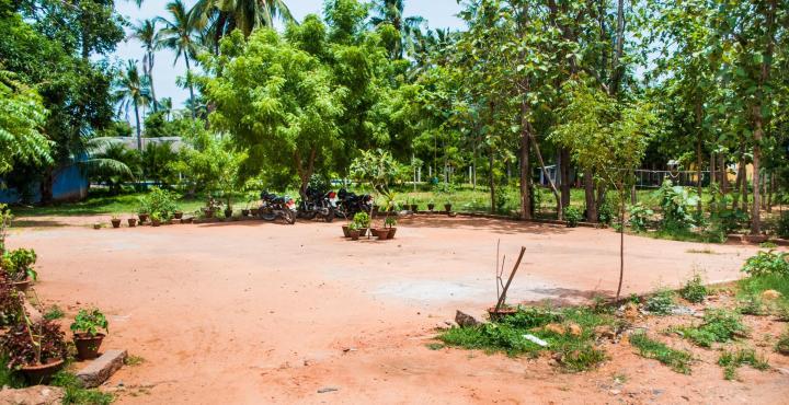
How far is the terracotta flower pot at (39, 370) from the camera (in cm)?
501.2
